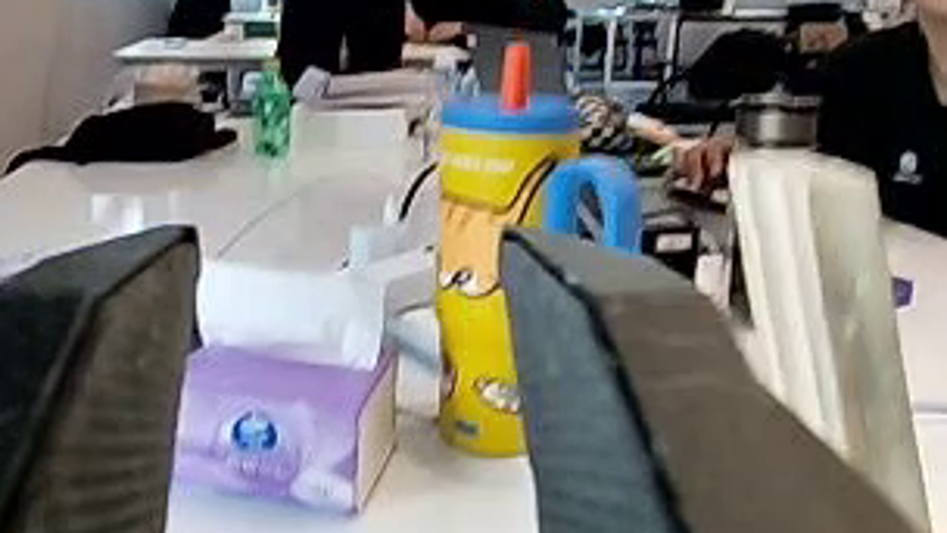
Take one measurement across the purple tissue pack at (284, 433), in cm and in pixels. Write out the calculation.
True size: about 7.3 cm
Edges: (283, 499), (286, 358)
Size in the image = sqrt((286 - 283)^2 + (499 - 358)^2) = 141 px
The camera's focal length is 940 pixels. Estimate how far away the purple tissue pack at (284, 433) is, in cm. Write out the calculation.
Distance from the camera = focal length * true size / size in the image = 940 * 7.3 / 141 = 48.7 cm
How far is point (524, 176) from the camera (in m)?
0.52
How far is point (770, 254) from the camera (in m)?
0.22
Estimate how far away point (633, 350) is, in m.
0.07
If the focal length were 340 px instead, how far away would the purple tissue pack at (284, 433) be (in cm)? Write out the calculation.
Distance from the camera = focal length * true size / size in the image = 340 * 7.3 / 141 = 17.6 cm
